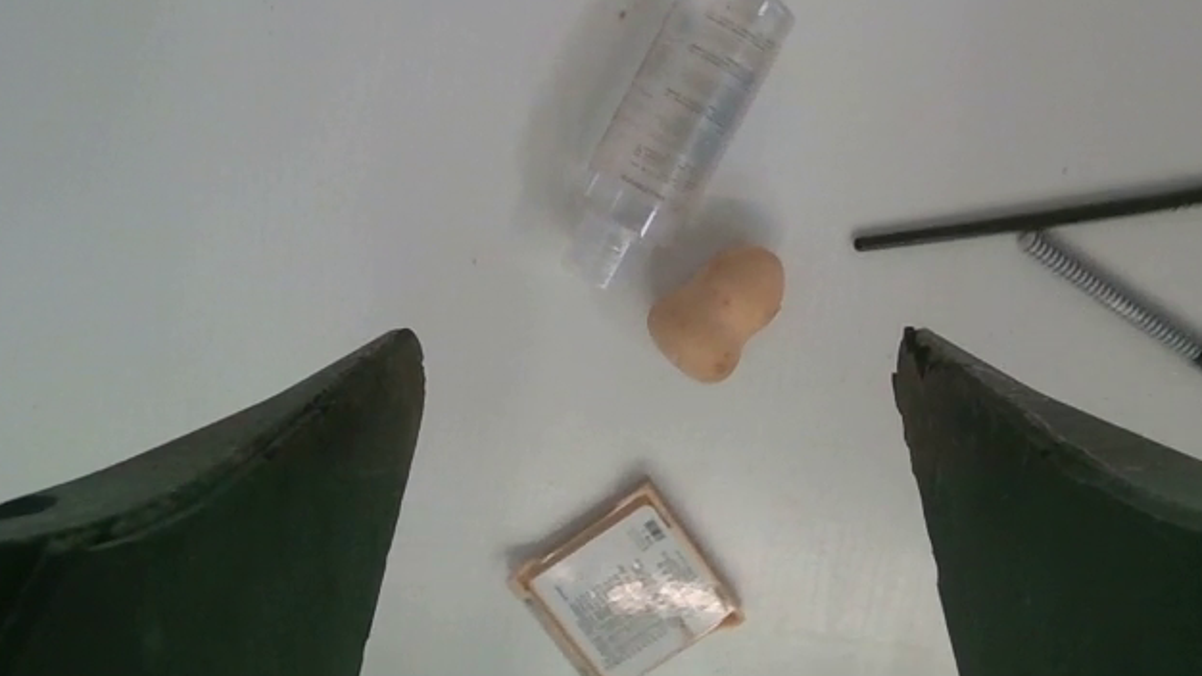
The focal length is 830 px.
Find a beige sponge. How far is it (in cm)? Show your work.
Pixel: (717, 312)
Edges: (670, 361), (774, 256)
Size in pixels = √((774 - 670)² + (361 - 256)²) = 148 px
Real size ≈ 5.4 cm
Depth = focal length × real size / size in pixels = 830 × 5.4 / 148 = 30.3 cm
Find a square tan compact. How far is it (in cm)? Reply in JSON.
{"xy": [626, 586], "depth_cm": 34.1}
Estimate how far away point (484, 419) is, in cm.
33.2
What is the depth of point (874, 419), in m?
0.335
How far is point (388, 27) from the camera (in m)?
0.311
